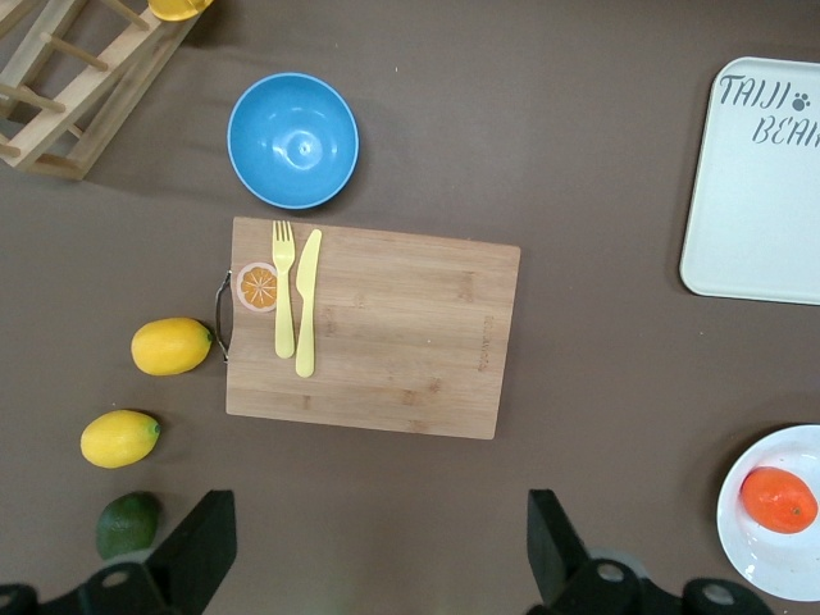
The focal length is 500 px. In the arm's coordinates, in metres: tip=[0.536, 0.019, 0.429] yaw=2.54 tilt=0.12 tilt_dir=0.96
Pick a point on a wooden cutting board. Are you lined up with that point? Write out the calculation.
Wooden cutting board: pixel (414, 308)
Where the gripper would land: (405, 290)
Gap right in the image ~ 0.010 m
Gap up in the image ~ -0.021 m
Image right, in the arm's axes = (cos(yaw), sin(yaw)) = (cos(2.54), sin(2.54)) = (-0.824, 0.566)
Image up, in the arm's axes = (-sin(yaw), cos(yaw)) = (-0.566, -0.824)
Move = gap right * image right + gap up * image up = 0.010 * (-0.824, 0.566) + (-0.021) * (-0.566, -0.824) = (0.004, 0.023) m
Goal = tip + move = (0.536, 0.019) + (0.004, 0.023) = (0.540, 0.042) m
Distance to move = sqrt(0.004**2 + 0.023**2) = 0.023 m
Lined up (within 0.02 m)? 0.023 >= 0.02, so no
